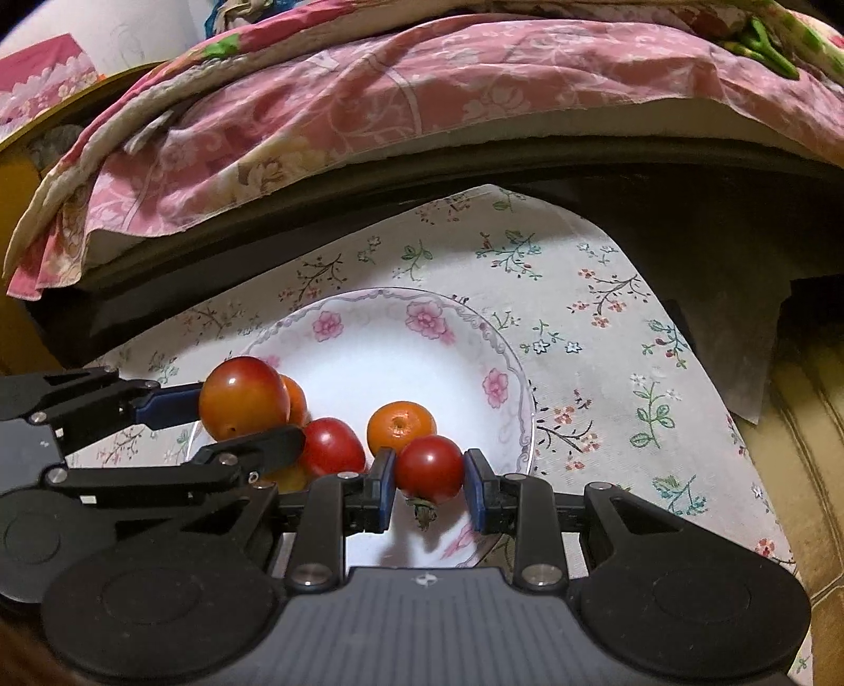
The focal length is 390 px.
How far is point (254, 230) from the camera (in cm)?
27.6
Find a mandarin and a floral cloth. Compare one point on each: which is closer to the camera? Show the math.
Mandarin: pixel (401, 424), depth ≈ 17.4 cm
Floral cloth: pixel (607, 327), depth ≈ 21.8 cm
Compare the depths: 17.4 < 21.8
Closer to the camera: mandarin
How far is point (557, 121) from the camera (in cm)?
23.5
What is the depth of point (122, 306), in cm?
29.7
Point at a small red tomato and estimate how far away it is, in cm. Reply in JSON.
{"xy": [429, 466], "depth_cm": 13.3}
